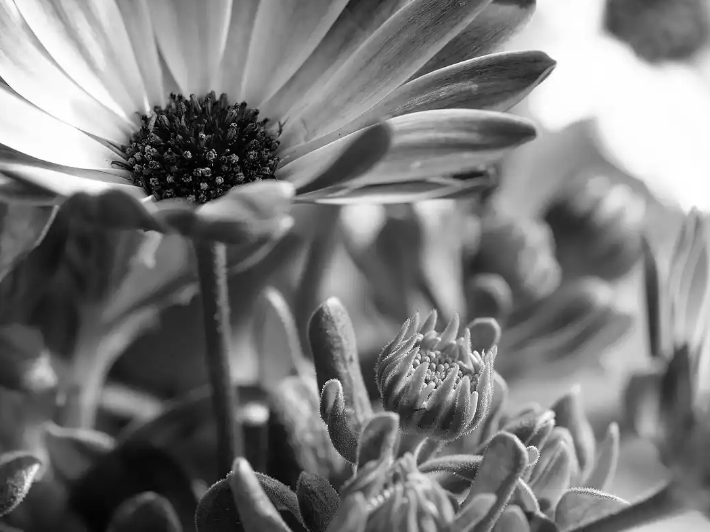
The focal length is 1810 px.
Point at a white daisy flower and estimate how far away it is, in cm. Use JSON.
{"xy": [216, 49], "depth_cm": 17.4}
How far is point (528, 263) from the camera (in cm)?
20.4
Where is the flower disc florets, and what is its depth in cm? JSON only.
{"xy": [201, 148], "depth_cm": 17.4}
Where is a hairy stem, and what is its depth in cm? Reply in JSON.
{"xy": [218, 348], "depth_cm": 15.9}
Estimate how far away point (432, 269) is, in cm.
21.1
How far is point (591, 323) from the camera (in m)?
0.204
